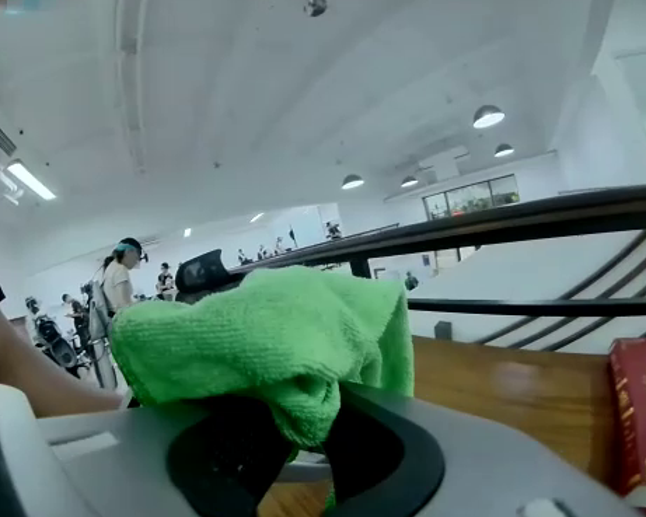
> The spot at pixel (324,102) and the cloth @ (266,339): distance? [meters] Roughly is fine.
4.1 m
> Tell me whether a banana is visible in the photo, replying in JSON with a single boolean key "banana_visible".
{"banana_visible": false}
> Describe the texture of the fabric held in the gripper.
It has a soft, fuzzy texture like terry or microfiber.
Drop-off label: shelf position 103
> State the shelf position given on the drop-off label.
The drop-off label gives shelf position 103.
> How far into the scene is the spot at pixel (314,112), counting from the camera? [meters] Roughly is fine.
3.4 m
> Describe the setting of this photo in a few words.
A large, white-walled indoor space
